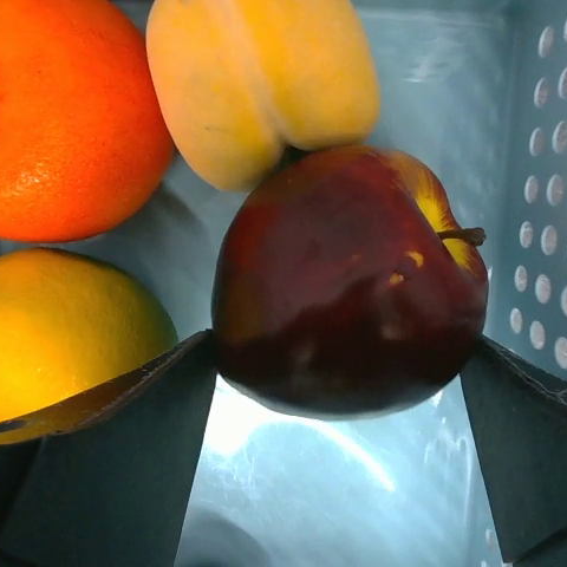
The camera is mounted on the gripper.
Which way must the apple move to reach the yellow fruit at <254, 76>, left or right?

left

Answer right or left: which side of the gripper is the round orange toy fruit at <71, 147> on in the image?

left

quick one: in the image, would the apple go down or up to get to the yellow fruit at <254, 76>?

up

